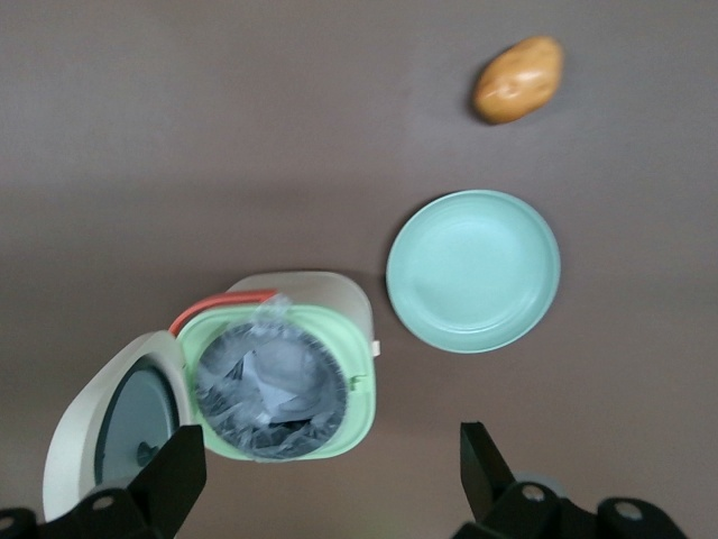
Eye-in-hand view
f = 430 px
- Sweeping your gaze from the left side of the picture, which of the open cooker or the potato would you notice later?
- the potato
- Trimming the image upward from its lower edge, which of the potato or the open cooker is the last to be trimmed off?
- the potato
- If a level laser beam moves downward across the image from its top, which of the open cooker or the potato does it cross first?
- the potato
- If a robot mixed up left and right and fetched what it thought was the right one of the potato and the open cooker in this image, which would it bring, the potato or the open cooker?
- the open cooker
